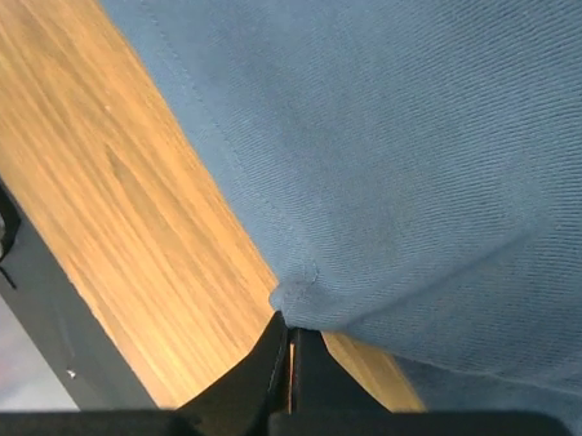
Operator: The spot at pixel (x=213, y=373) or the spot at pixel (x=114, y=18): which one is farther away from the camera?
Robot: The spot at pixel (x=213, y=373)
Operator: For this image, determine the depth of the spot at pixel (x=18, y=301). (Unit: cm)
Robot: About 35.1cm
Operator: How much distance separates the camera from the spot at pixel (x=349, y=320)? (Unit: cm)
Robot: About 13.4cm
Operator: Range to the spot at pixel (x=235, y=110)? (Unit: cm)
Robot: About 13.5cm
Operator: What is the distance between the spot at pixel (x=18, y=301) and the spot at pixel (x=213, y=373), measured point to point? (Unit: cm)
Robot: About 20.6cm
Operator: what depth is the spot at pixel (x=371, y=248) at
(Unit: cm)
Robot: About 12.1cm
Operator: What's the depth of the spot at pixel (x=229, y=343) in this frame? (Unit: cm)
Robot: About 19.6cm
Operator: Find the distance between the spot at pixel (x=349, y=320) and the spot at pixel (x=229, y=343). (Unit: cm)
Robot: About 7.7cm
